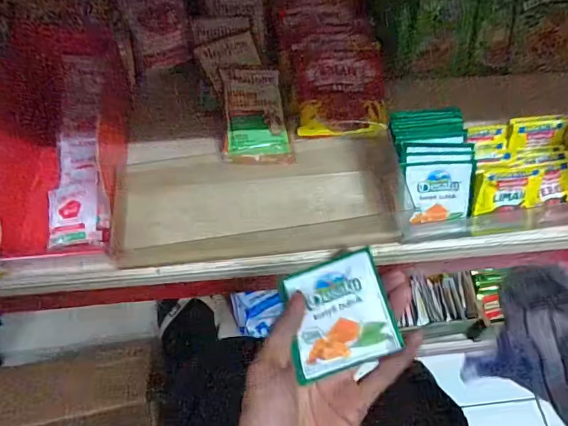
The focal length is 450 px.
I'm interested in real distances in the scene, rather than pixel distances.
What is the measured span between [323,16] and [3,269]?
49.6cm

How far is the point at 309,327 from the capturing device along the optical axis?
330mm

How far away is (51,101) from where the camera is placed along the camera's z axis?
552mm

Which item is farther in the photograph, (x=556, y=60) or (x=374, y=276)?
(x=556, y=60)

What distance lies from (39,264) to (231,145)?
245 mm

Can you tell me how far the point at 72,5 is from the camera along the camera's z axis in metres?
0.552

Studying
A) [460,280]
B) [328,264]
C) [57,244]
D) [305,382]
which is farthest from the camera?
[460,280]

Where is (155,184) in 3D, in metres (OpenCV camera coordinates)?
(-0.145, -0.032, 0.508)

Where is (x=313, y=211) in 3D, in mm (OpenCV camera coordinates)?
(35, -2, 528)

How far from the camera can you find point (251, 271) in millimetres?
480

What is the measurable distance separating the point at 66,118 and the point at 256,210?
0.249 meters

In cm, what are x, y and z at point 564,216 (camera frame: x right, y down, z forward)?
(32.1, 0.4, 50.8)

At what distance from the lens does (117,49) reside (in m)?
0.580

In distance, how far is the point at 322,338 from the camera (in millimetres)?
323

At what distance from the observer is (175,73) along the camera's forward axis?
59.8 centimetres

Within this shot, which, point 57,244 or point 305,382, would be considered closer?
point 305,382

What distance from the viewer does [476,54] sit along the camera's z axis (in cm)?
63.0

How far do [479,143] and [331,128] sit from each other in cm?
17.8

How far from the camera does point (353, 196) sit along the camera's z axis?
535 mm

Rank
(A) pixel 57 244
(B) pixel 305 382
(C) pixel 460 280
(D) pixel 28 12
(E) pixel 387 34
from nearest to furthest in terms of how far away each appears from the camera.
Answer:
(B) pixel 305 382, (A) pixel 57 244, (D) pixel 28 12, (E) pixel 387 34, (C) pixel 460 280

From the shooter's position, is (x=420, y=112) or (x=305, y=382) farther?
(x=420, y=112)

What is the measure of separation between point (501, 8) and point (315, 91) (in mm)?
290

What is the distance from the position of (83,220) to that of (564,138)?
549 mm
